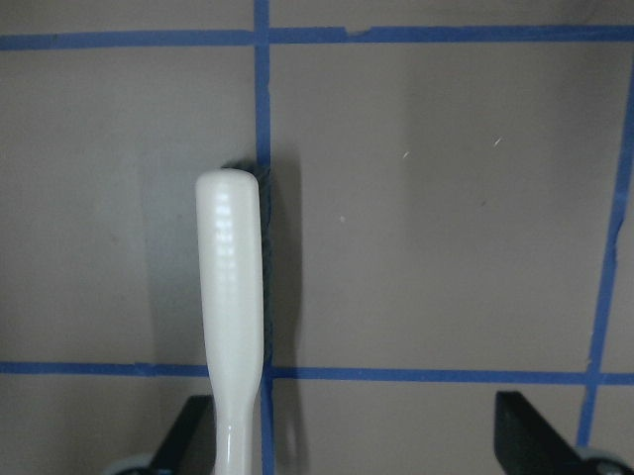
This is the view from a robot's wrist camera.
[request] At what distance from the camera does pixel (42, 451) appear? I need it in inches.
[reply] 14.8
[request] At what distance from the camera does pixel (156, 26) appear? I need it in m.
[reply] 0.301
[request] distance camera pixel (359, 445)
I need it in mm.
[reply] 362
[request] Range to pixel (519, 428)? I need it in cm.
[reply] 12.7
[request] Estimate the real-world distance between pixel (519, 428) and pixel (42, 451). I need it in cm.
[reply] 39.6
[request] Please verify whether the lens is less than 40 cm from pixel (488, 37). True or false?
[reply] true
